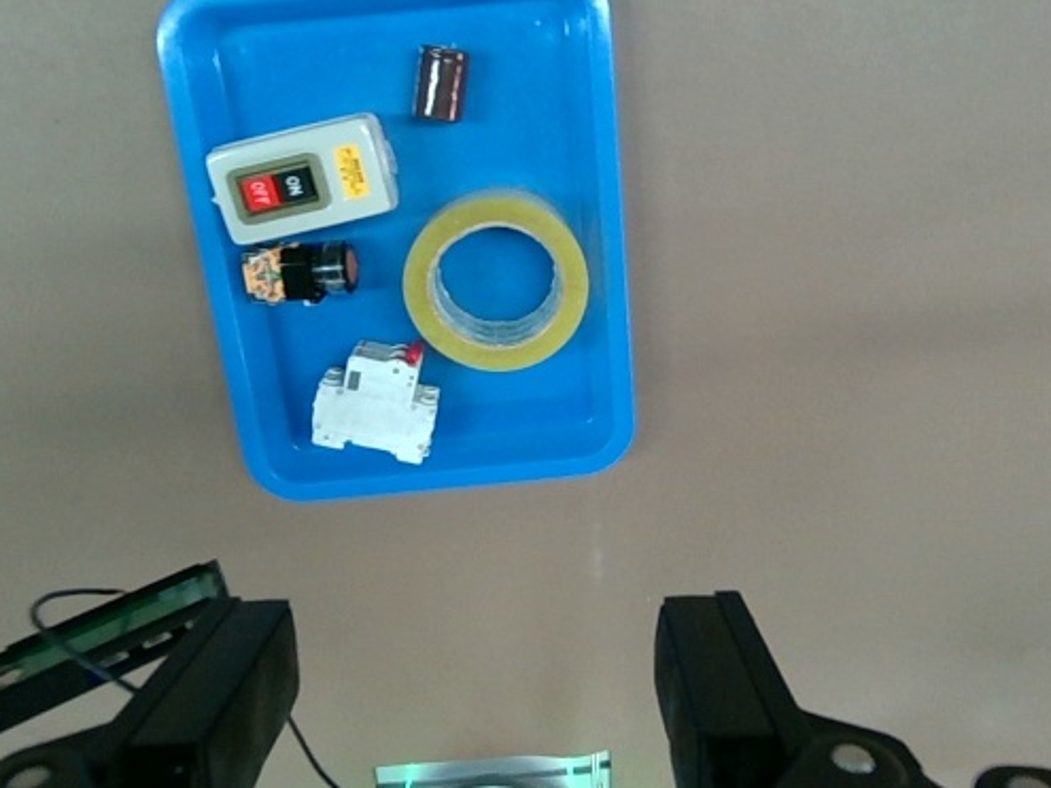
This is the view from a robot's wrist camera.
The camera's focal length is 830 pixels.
| the dark little block actual length | 1.7 inches |
| depth order the tape vs the grey switch box - farther | the tape |
| the dark little block width (real) | 1.2 inches |
| the blue tray observed depth | 20.0 inches |
| width across the white breaker | 3.0 inches |
